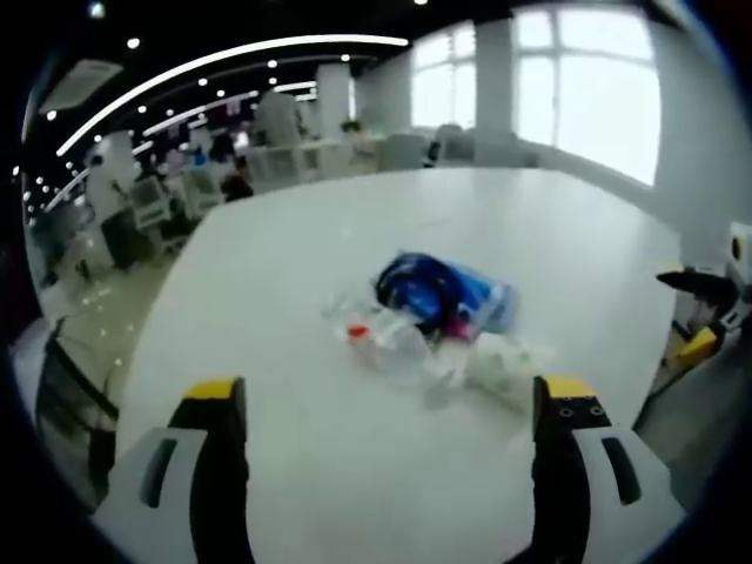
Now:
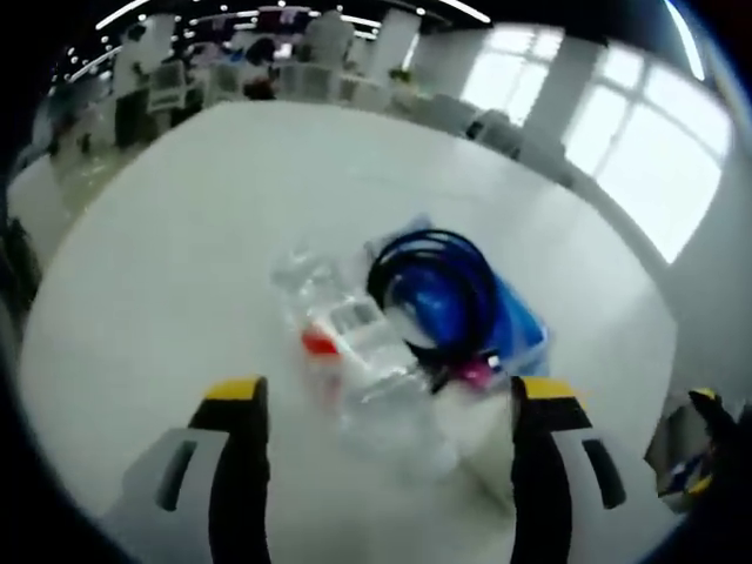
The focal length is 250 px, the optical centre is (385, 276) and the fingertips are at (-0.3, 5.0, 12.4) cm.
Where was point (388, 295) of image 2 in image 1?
[391, 302]
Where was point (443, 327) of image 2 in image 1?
[428, 309]
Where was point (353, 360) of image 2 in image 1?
[377, 331]
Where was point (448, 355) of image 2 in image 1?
[435, 323]
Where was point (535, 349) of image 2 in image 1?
[493, 299]
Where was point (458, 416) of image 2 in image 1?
[457, 357]
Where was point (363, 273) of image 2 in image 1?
[373, 295]
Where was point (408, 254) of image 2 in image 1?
[395, 276]
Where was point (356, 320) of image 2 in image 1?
[373, 315]
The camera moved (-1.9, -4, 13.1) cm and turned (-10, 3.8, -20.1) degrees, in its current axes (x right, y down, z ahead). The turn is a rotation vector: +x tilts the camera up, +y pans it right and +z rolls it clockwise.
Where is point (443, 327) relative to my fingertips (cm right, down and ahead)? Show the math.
Match in image 1: (428, 309)
Lens distortion: small
Without the rotation = (428, 309) rotated by (10, -3.8, 20.1) degrees = (405, 276)
Parallax in y = 276 - 327 = -51 px
Pixels from centre = 276 - 276 = 0 px
Depth = (focal length * move down - pixels from centre * move ahead) / parallax = (250 * (-4) - 0 * 13.1) / (-51) = (-1000 - 0) / (-51) = -1000 / (-51) = 19.6 cm
Right of the camera ≈ 4.7 cm
Down from the camera ≈ 4.1 cm
Offset = (right, down, depth) - fingertips = (4.7, 4.1, 19.6) - (-0.3, 5.0, 12.4) = (5.0, -0.9, 7.2) cm
Between the fingers? no
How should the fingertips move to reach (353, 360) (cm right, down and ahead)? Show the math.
Match in image 1: (377, 331)
Lens distortion: small
Without the rotation = (377, 331) rotated by (10, -3.8, 20.1) degrees = (350, 279)
Parallax in y = 279 - 360 = -81 px
Pixels from centre = 279 - 276 = 3 px
Depth = (focal length * move down - pixels from centre * move ahead) / parallax = (250 * (-4) - 3 * 13.1) / (-81) = (-1000 - 39.3) / (-81) = -1039.3 / (-81) = 12.8 cm
Right of the camera ≈ -1.7 cm
Down from the camera ≈ 4.5 cm
Offset = (right, down, depth) - fingertips = (-1.7, 4.5, 12.8) - (-0.3, 5.0, 12.4) = (-1.4, -0.5, 0.4) cm
Between the fingers? yes
